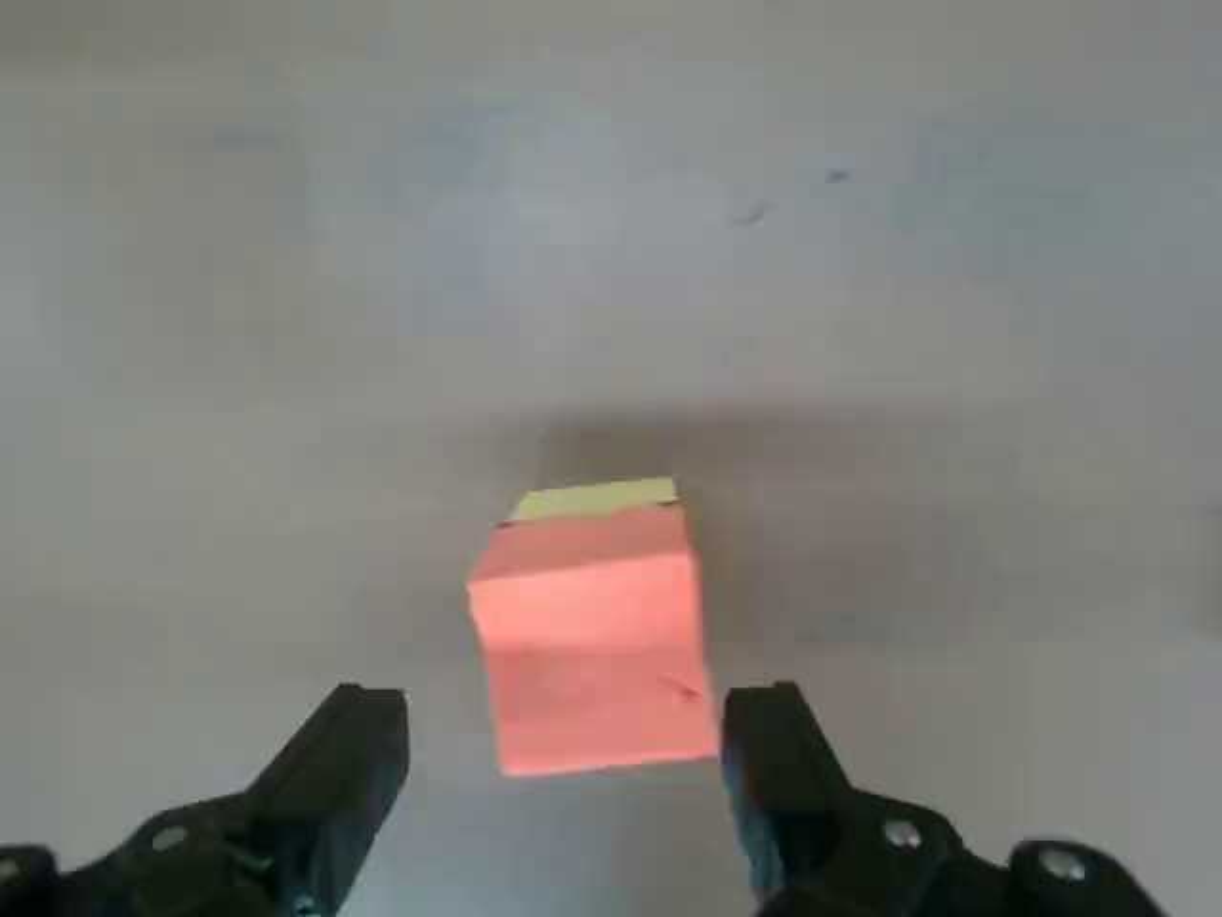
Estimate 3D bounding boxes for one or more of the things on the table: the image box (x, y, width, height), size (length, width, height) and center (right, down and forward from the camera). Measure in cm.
1. pink sticky note block: [468, 506, 250, 270]; [5.9, 5.7, 12.6]; [-0.3, 4.4, 25.5] cm

